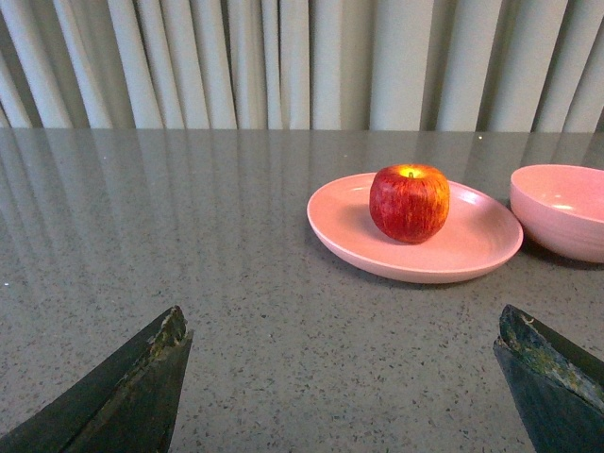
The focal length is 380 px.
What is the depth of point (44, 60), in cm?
66.4
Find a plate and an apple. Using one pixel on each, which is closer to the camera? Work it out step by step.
Plate: pixel (349, 231), depth ≈ 36.8 cm
Apple: pixel (411, 202), depth ≈ 31.2 cm
Comparison: 31.2 < 36.8
Closer to the camera: apple
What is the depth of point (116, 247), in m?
0.351
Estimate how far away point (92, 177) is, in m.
0.501
